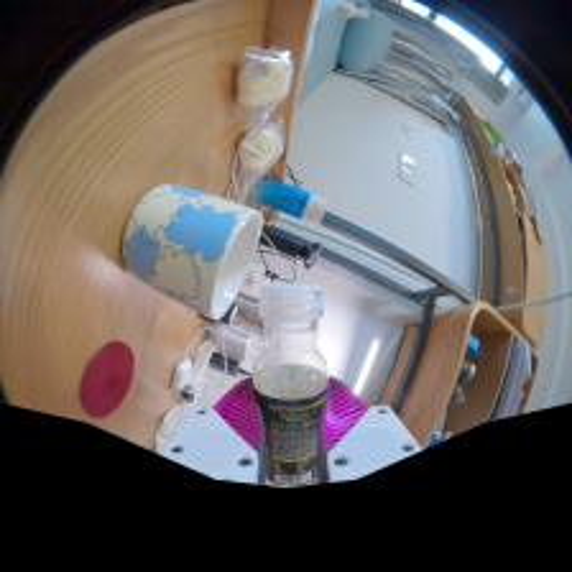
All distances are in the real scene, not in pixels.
* **line length the spot at pixel (374, 243) to the spot at pixel (305, 116):** 72 centimetres
* **farther target (the spot at pixel (157, 384), the spot at pixel (391, 305)):** The spot at pixel (391, 305)
* **sensor-to-spot at pixel (259, 197) distance:** 35 centimetres
* **the spot at pixel (136, 200) z-depth:** 12 centimetres
* **distant one of the spot at pixel (305, 116), the spot at pixel (374, 243):** The spot at pixel (305, 116)
